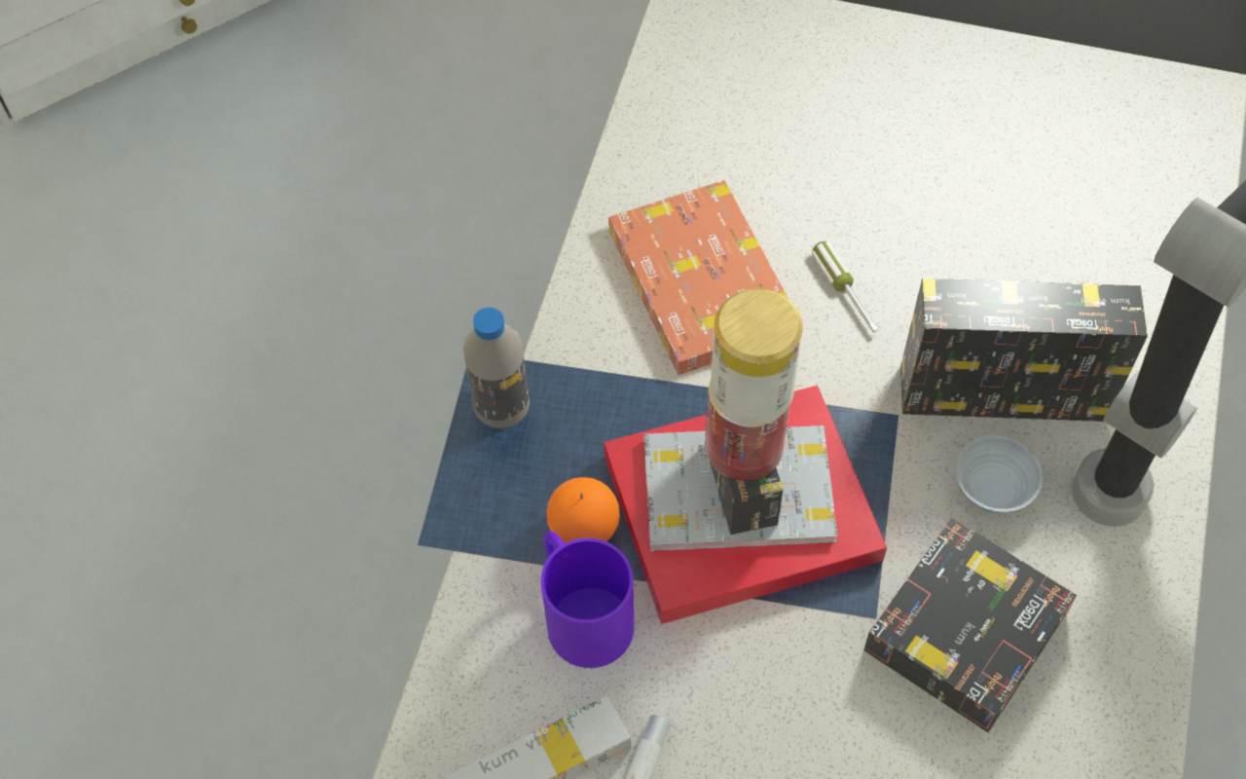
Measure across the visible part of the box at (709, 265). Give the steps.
Physical span ≈ 14.5 cm
Edges: (641, 299), (757, 243)
Apparent span = sqrt((757 - 641)^2 + (299 - 243)^2) = 129 px
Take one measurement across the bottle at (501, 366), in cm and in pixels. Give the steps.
Physical span ≈ 5.7 cm
Edges: (467, 371), (524, 363)
Apparent span = sqrt((524 - 467)^2 + (371 - 363)^2) = 58 px
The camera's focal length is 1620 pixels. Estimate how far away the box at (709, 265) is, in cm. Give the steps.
Distance from the camera = focal length * physical span / apparent span = 1620 * 14.5 / 129 = 182.1 cm
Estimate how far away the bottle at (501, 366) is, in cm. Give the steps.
Distance from the camera = focal length * physical span / apparent span = 1620 * 5.7 / 58 = 159.2 cm
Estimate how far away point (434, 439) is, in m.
2.461
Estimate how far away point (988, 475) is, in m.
1.652
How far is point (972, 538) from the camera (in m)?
1.569
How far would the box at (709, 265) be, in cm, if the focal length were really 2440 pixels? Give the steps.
Distance from the camera = focal length * physical span / apparent span = 2440 * 14.5 / 129 = 274.3 cm
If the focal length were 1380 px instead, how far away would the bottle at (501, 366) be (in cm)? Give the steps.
Distance from the camera = focal length * physical span / apparent span = 1380 * 5.7 / 58 = 135.6 cm
